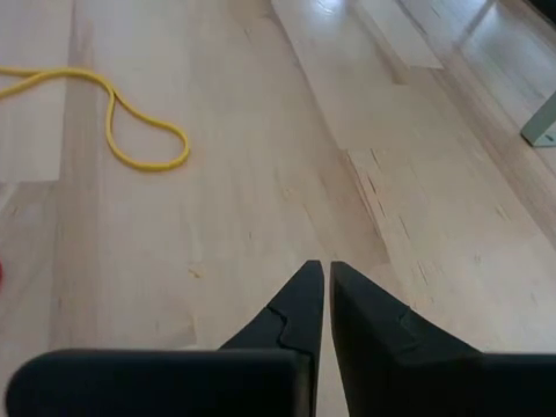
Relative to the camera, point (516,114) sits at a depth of 29 cm.
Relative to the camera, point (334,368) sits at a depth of 14 cm.
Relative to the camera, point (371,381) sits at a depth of 6 cm.
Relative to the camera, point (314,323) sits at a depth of 7 cm.
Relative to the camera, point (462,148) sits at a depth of 24 cm.
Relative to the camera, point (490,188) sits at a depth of 23 cm.
